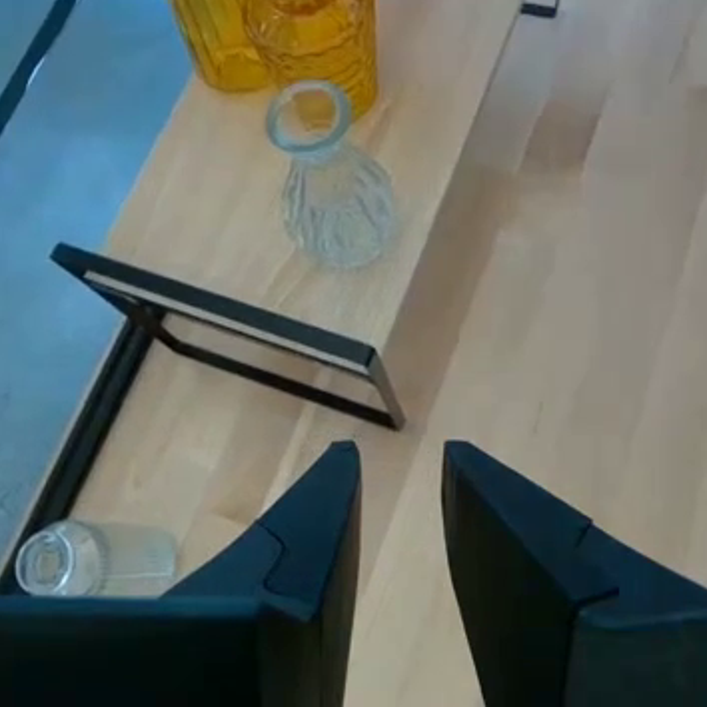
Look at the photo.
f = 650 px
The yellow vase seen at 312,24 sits 30 cm from the gripper's fingertips.
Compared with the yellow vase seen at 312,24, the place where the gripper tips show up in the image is lower.
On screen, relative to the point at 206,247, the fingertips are lower.
